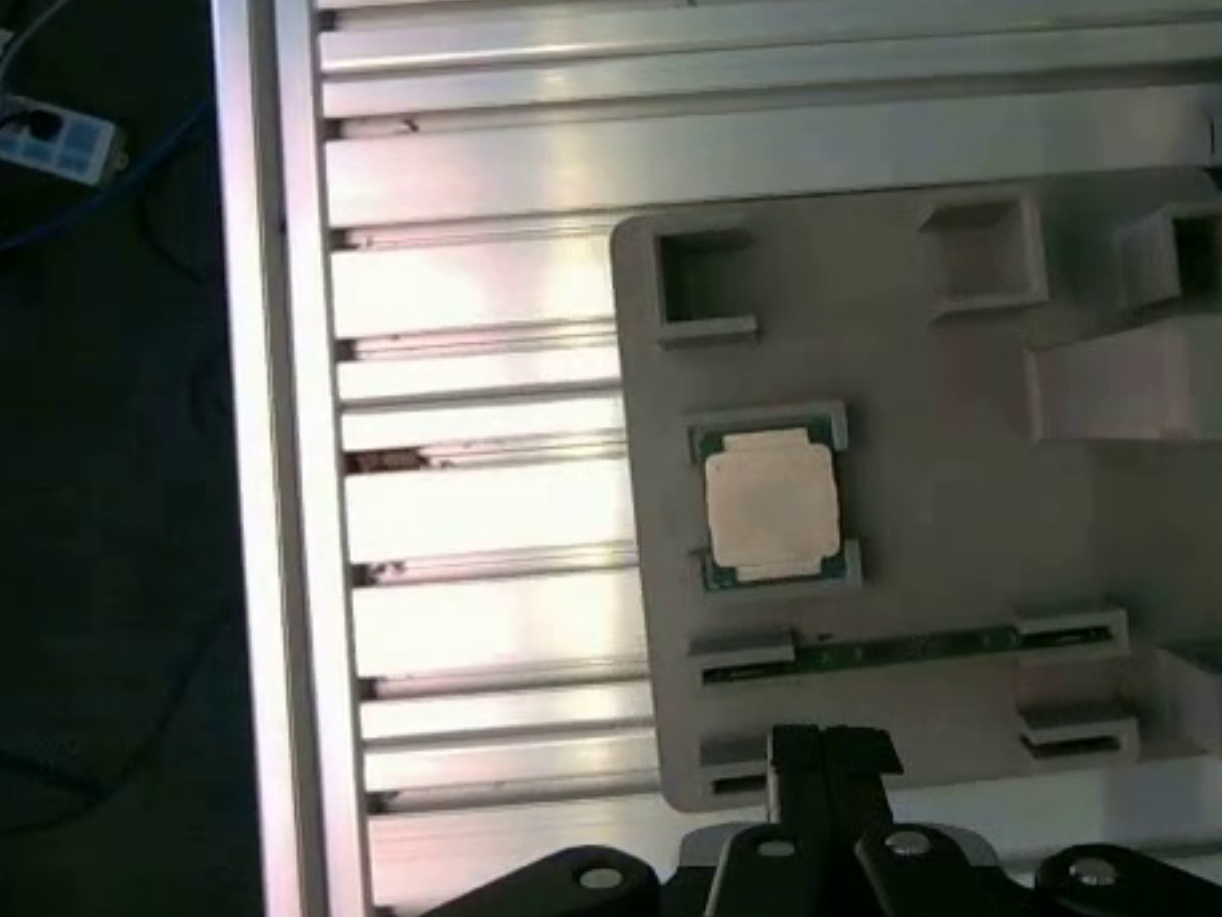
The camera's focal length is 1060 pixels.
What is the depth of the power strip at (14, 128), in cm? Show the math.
Physical size ≈ 7.4 cm
Edges: (5, 162), (24, 97)
Size in pixels = √((24 - 5)² + (162 - 97)²) = 68 px
Distance = focal length · physical size / size in pixels = 1060 · 7.4 / 68 = 115.4 cm
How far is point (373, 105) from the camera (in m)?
0.38
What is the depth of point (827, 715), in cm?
36.4
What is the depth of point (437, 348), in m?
0.38
